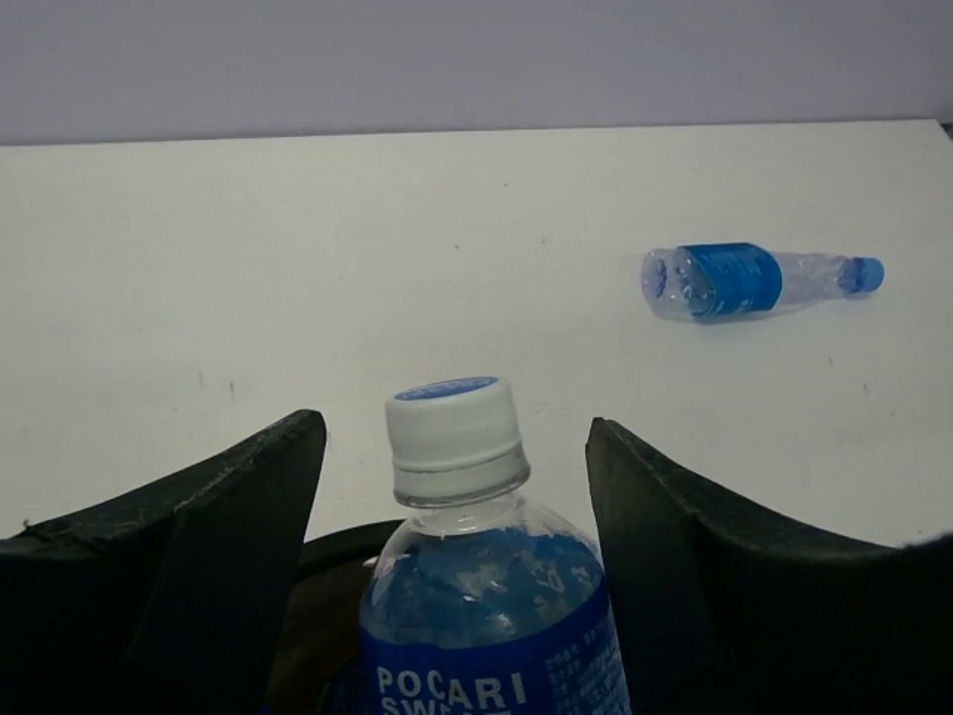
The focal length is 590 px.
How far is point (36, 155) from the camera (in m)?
0.526
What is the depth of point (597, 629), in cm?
12.0
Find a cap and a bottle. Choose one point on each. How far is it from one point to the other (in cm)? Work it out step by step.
Cap: at (454, 431), depth ≈ 12.5 cm
Bottle: at (712, 282), depth ≈ 49.2 cm
Offset across the image ≈ 22.0 cm
Depth offset = 49.2 - 12.5 = 36.7 cm
Straight-line distance = sqrt(offset across the image^2 + depth offset^2) = sqrt(22.0^2 + 36.7^2) = 42.8 cm
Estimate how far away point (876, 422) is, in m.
0.495
